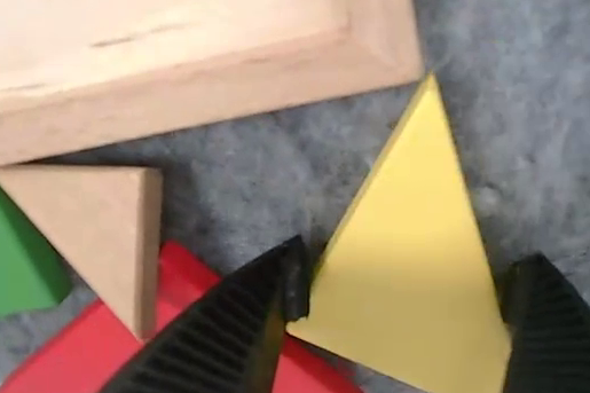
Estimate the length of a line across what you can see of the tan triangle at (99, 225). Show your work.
Physical span ≈ 2.7 cm
Endpoints: (64, 257), (159, 172)
Span in the image = √((159 − 64)² + (257 − 172)²) = 127 px
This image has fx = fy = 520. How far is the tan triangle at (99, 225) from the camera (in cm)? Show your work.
Distance = focal length × physical span / span in the image = 520 × 2.7 / 127 = 11.1 cm
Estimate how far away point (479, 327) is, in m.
0.116
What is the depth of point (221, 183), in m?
0.111
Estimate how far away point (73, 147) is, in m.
0.098
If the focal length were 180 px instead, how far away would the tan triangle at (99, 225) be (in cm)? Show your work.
Distance = focal length × physical span / span in the image = 180 × 2.7 / 127 = 3.8 cm
